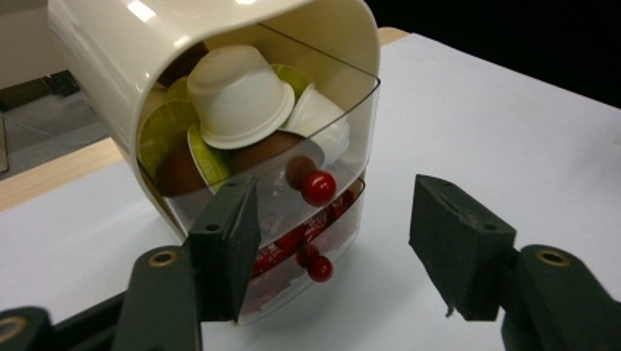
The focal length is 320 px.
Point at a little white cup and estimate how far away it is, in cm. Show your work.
Position in the image: (242, 98)
Opposite edges: (200, 129), (270, 66)
Apparent size = √((270 - 200)² + (129 - 66)²) = 94 px
Real size ≈ 4.7 cm
Distance from the camera = focal length × real size / apparent size = 320 × 4.7 / 94 = 16.0 cm
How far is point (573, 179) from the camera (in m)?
0.33
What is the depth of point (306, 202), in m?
0.15
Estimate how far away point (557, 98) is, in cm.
42.7
